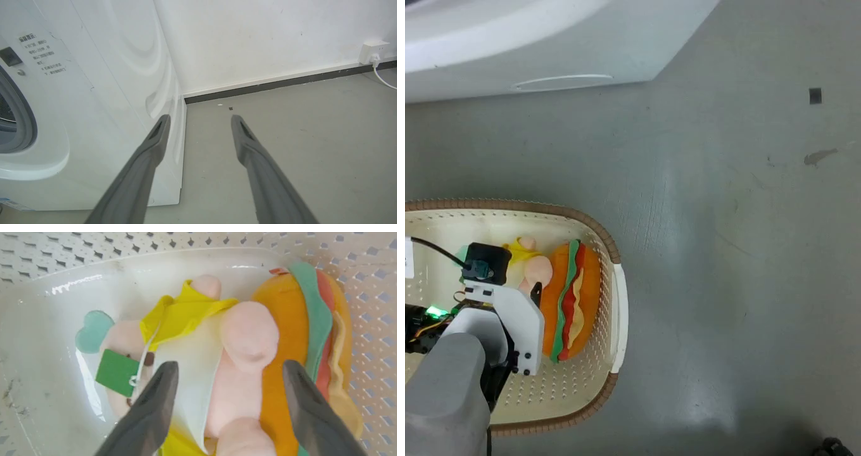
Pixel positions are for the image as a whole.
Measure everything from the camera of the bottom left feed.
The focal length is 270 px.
> Please report the distance between the lens and the plush toy located at <292, 326>. Measure in centimetres. Number only.
13.7
> Quick one: depth of the spot at pixel <200, 314>? Measure in centimetres. Number only.
14.7
> Answer this for the image: the spot at pixel <29, 249> closer to the camera than the spot at pixel <202, 332>?
no
